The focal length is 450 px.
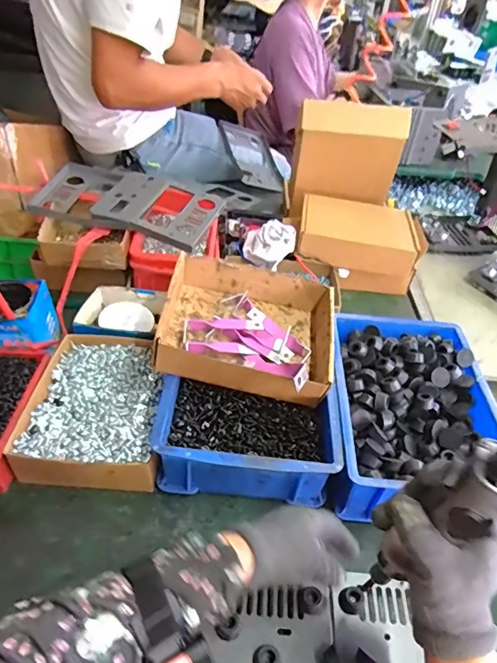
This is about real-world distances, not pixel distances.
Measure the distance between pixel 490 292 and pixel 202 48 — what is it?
0.964 m

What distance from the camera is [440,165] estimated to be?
1.569 m

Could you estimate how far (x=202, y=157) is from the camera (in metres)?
1.220

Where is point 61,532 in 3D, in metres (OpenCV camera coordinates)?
(-0.205, 0.222, 0.473)

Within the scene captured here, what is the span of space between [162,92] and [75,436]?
78.4 centimetres

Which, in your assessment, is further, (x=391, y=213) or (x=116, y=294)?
(x=391, y=213)

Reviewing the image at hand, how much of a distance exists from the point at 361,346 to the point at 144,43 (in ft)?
2.393

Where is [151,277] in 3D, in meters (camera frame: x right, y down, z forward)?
(-0.163, -0.084, 0.780)

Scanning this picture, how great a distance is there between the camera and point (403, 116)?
93.3cm

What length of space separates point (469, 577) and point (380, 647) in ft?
0.612

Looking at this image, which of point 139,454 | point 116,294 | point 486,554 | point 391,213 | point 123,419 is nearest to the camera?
point 486,554

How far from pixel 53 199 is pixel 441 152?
129.5cm

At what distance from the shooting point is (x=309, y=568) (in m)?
0.360

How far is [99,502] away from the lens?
1.661 feet

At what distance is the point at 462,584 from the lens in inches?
10.12

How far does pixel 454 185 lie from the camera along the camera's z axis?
158.2 centimetres

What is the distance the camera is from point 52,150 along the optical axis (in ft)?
3.876

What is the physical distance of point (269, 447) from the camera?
52.3 centimetres

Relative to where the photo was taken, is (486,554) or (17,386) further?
(17,386)

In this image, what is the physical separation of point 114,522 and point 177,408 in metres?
0.145

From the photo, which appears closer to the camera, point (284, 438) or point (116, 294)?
point (284, 438)

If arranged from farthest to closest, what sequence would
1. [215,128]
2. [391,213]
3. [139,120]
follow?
[215,128] → [139,120] → [391,213]

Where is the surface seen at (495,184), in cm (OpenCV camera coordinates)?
(57.5, -33.2, 110.0)
